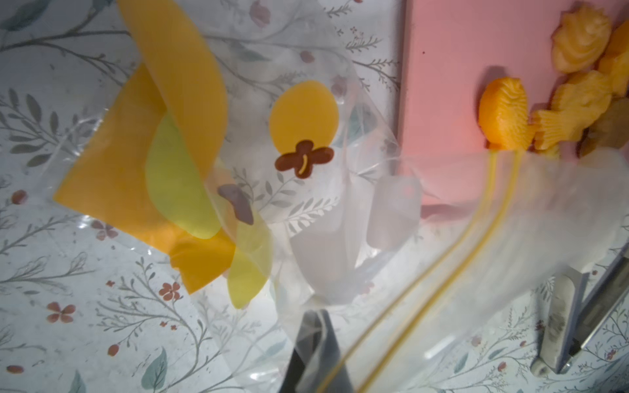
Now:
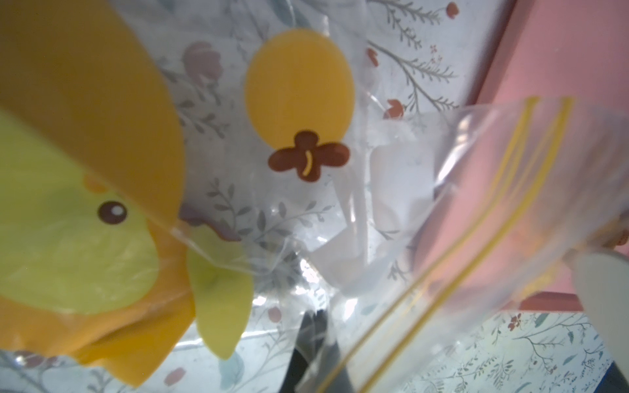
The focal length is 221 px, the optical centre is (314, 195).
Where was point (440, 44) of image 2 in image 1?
[358, 24]
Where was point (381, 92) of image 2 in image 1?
[323, 76]
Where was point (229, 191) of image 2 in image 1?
[243, 174]
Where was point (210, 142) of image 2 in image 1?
[224, 146]
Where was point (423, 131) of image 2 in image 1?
[368, 90]
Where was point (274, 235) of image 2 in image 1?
[280, 194]
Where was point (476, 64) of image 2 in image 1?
[395, 24]
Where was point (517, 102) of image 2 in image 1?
[447, 35]
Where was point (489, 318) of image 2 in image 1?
[508, 231]
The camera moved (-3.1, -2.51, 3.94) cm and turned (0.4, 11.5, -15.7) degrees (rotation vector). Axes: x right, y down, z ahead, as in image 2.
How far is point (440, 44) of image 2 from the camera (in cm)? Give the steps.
Same point in image 1: (358, 24)
Lens distortion: small, but non-square pixels can throw off triangulation
Estimated depth ≈ 9.7 cm
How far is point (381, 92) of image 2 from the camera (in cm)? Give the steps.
Same point in image 1: (323, 76)
Lens distortion: small, but non-square pixels can throw off triangulation
Estimated depth ≈ 9.4 cm
